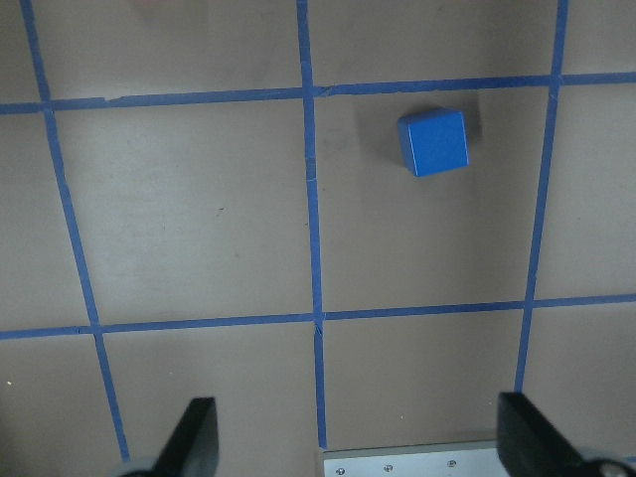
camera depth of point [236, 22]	415 mm
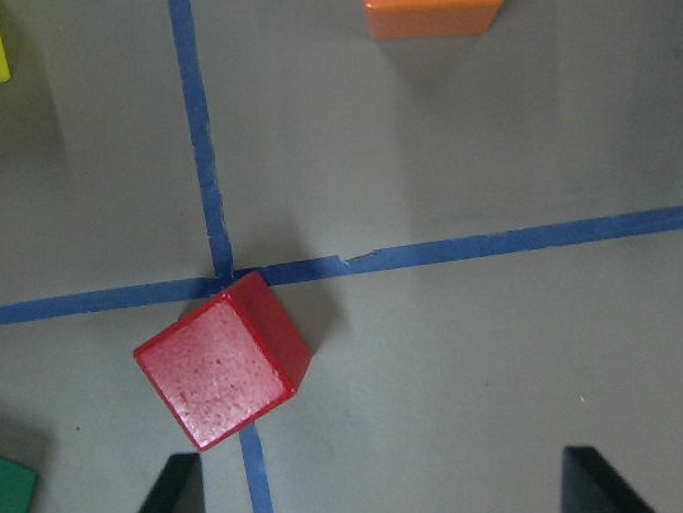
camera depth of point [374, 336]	273 mm
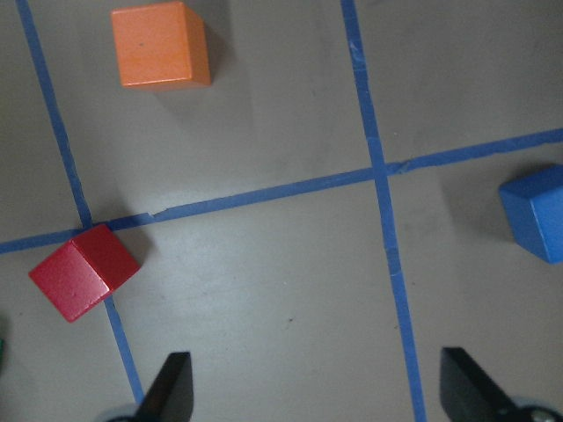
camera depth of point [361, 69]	302 mm
